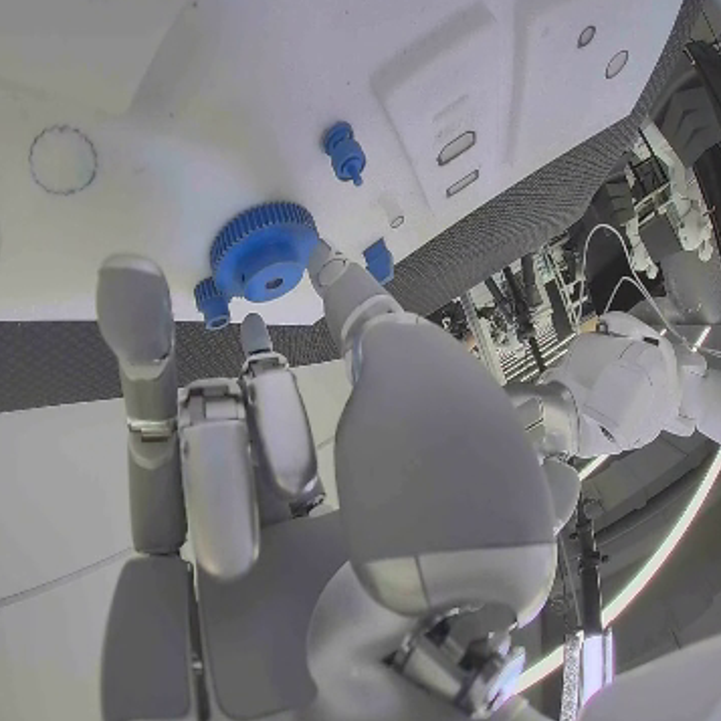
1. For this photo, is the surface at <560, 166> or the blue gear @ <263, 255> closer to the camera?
Looks like the blue gear @ <263, 255>.
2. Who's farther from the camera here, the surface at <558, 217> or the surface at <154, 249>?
It would be the surface at <558, 217>.
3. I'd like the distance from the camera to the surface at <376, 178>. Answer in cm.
That's 13.6 cm.
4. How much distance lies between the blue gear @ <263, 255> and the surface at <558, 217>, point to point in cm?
Roughly 47.6 cm.
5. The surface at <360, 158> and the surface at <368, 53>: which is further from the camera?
The surface at <360, 158> is farther.
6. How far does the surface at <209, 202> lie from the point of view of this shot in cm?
I'd estimate 9.7 cm.
